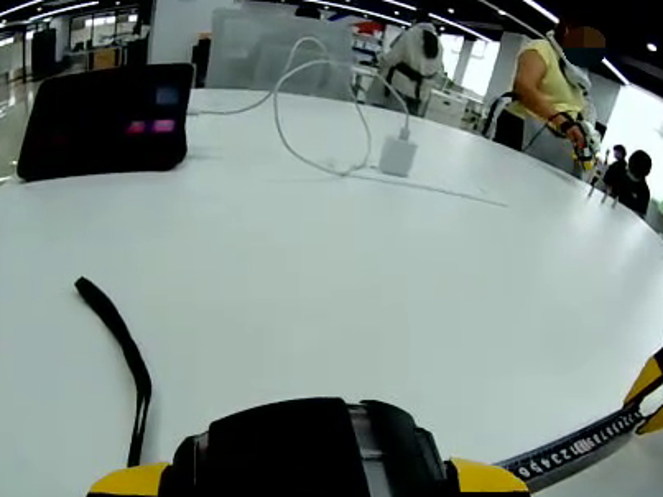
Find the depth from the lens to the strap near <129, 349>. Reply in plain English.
In this image, the depth of the strap near <129, 349> is roughly 16.8 centimeters.
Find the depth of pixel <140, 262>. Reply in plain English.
In this image, the depth of pixel <140, 262> is roughly 24.2 centimeters.
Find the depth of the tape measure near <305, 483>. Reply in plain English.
In this image, the depth of the tape measure near <305, 483> is roughly 6.4 centimeters.
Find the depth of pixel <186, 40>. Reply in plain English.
In this image, the depth of pixel <186, 40> is roughly 352.9 centimeters.
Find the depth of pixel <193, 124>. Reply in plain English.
In this image, the depth of pixel <193, 124> is roughly 56.6 centimeters.
